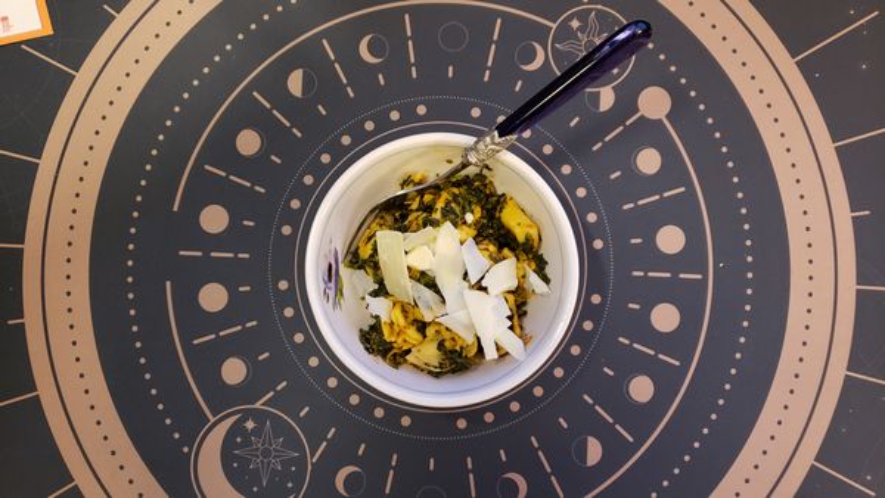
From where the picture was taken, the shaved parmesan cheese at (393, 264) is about 0.524 metres away.
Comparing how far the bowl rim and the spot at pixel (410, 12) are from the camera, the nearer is the bowl rim.
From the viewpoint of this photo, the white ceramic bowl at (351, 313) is 0.559 metres away.
